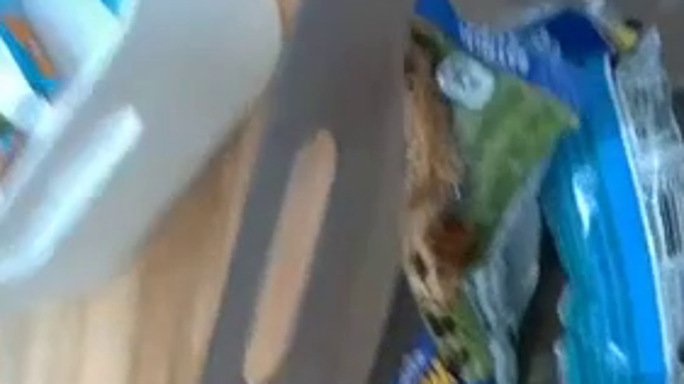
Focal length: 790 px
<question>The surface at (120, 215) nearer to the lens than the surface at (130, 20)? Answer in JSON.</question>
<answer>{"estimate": false}</answer>
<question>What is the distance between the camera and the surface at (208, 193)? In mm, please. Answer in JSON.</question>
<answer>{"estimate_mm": 243}</answer>
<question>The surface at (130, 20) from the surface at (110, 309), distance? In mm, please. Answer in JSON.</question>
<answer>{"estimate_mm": 126}</answer>
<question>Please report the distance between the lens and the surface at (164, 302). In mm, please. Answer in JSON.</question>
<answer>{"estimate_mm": 249}</answer>
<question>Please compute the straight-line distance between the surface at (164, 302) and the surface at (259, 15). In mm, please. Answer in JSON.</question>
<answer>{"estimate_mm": 94}</answer>
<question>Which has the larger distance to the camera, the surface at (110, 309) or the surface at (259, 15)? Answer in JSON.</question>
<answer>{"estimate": "surface at (110, 309)"}</answer>
